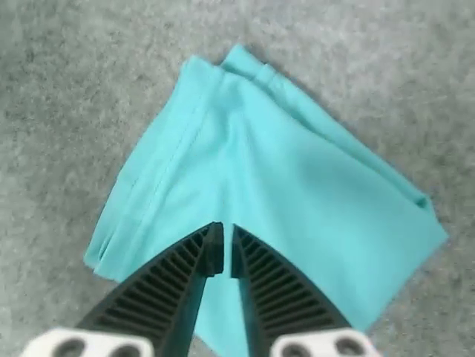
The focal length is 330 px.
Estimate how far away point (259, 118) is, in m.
0.20
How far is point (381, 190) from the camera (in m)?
0.20
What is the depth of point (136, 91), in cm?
20.6
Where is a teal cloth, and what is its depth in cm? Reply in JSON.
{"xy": [240, 150], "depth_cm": 20.1}
